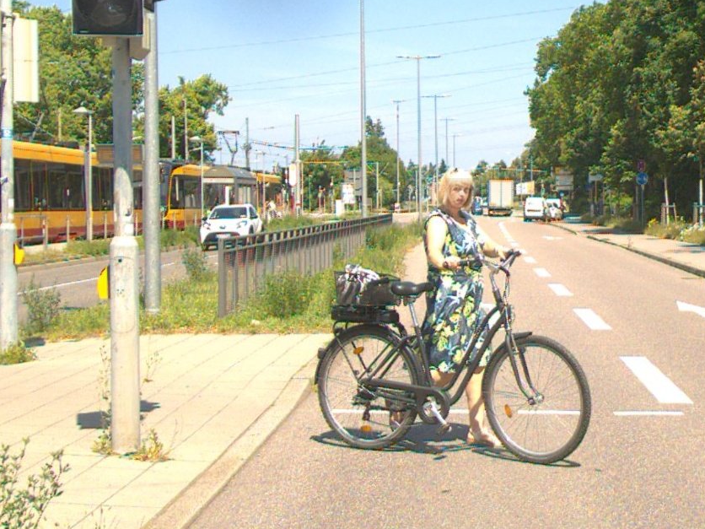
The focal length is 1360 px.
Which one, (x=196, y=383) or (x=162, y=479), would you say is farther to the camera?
(x=196, y=383)

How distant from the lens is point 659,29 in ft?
192

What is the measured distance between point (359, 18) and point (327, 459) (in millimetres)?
34276

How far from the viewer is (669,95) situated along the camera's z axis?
188 ft

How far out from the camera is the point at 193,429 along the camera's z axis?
29.1 ft

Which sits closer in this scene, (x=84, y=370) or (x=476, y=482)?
(x=476, y=482)

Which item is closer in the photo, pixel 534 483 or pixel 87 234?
pixel 534 483

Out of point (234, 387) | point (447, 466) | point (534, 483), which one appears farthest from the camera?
point (234, 387)

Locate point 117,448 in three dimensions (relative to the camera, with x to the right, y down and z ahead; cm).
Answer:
(-132, 99, 802)

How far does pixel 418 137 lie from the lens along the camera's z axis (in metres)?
70.8

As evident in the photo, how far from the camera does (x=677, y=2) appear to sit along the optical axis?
60631 millimetres

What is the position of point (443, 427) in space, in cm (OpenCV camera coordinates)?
(54, 91, 807)

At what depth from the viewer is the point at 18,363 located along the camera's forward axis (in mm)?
12763

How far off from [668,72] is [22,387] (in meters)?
50.3

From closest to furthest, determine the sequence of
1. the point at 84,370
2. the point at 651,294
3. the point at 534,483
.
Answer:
the point at 534,483 < the point at 84,370 < the point at 651,294

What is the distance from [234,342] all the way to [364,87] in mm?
28416

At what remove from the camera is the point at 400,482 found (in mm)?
7756

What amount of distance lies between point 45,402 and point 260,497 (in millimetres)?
3200

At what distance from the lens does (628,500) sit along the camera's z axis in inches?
272

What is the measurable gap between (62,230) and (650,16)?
88.1 feet

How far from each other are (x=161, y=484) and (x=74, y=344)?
7.61 metres

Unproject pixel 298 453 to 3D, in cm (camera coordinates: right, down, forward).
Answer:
(-32, 108, 834)

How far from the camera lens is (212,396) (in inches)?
403
